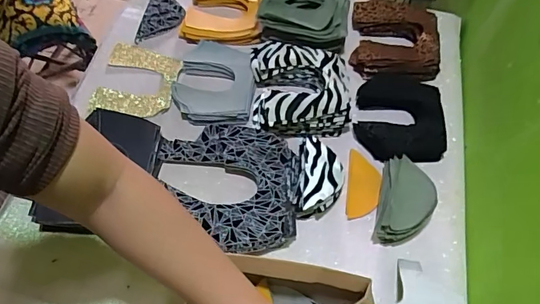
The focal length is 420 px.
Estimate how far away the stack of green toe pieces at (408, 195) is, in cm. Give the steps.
Edges: (405, 155), (391, 244)
Real size ≈ 12.1 cm
Size in the image = √((405 − 391)² + (244 − 155)²) = 90 px
Distance from the camera = focal length × real size / size in the image = 420 × 12.1 / 90 = 56.5 cm
